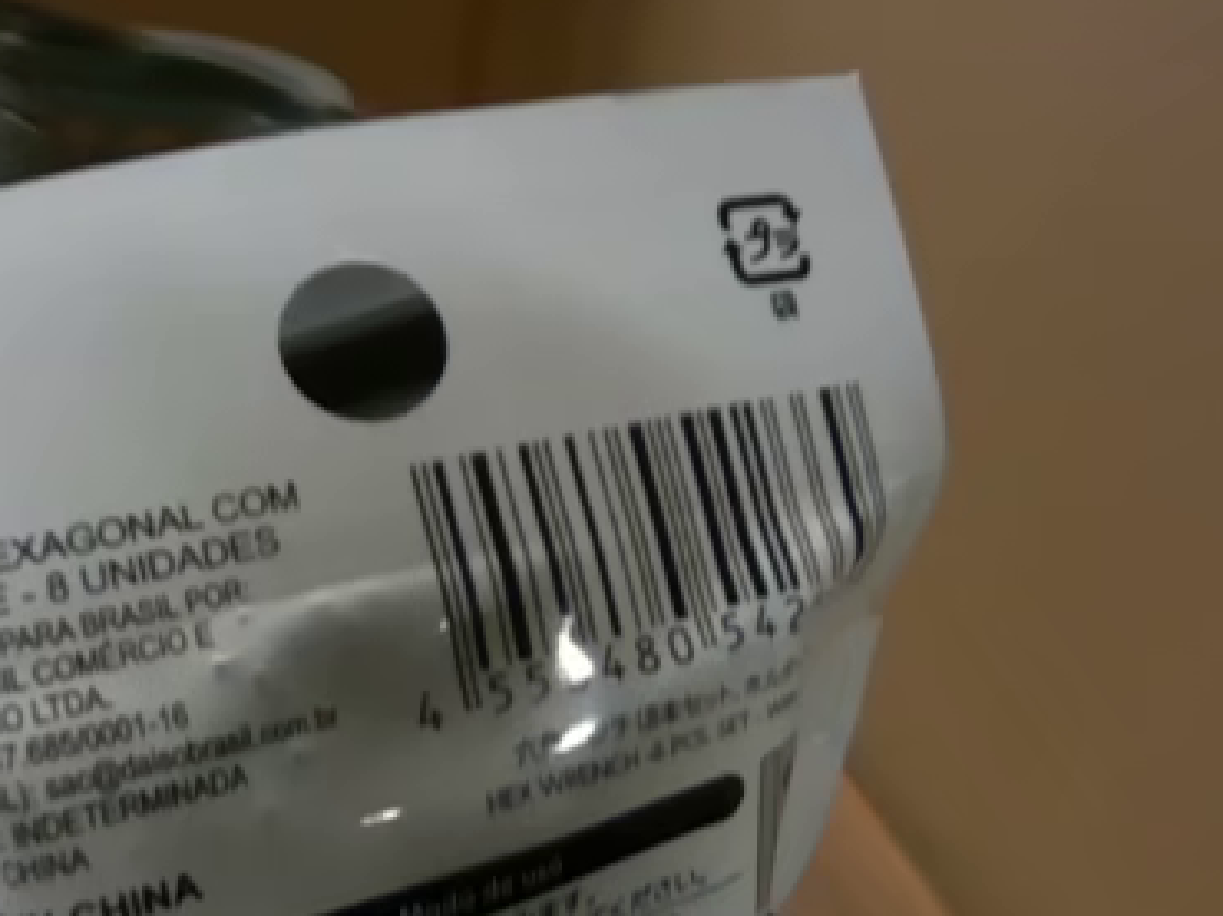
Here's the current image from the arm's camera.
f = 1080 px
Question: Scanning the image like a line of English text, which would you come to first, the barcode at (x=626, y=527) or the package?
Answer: The package

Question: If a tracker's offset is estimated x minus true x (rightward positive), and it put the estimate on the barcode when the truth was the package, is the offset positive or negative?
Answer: Positive

